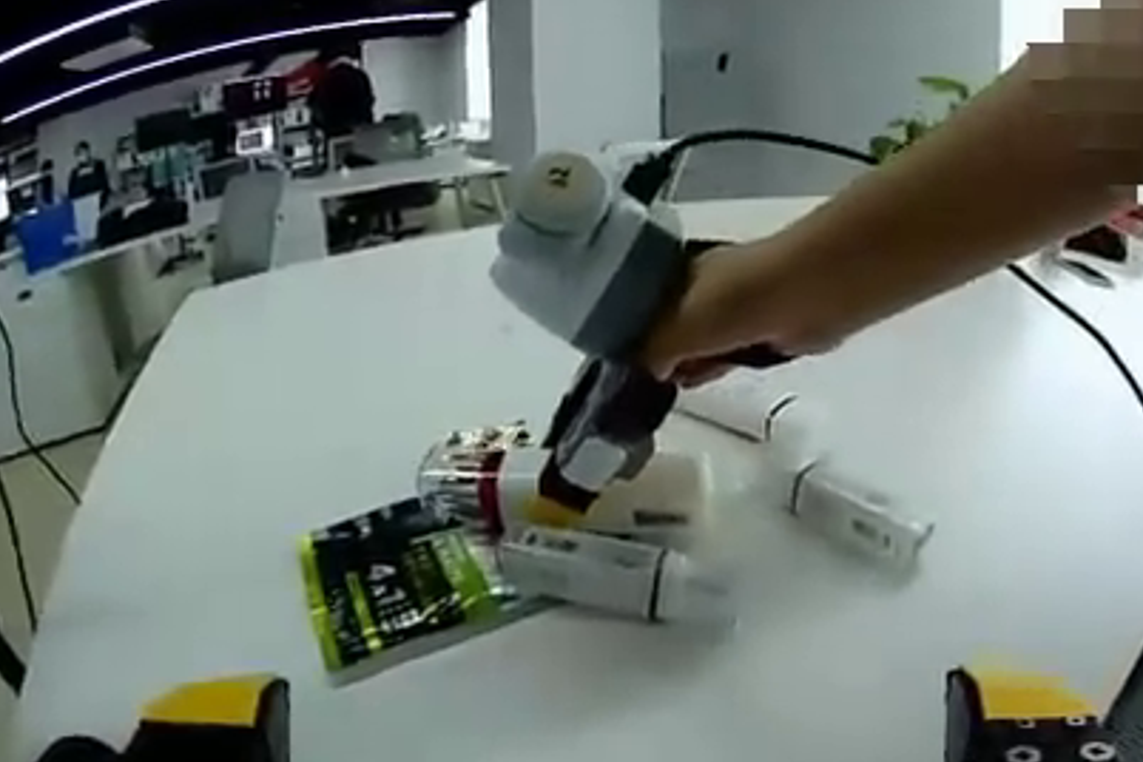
Prompt: distance from camera to the bottle at (561, 564) in inches?
Response: 11.2 inches

Prompt: Give your best guess for how wide the bottle at (561, 564) is. [inches]
Response: 1.4 inches

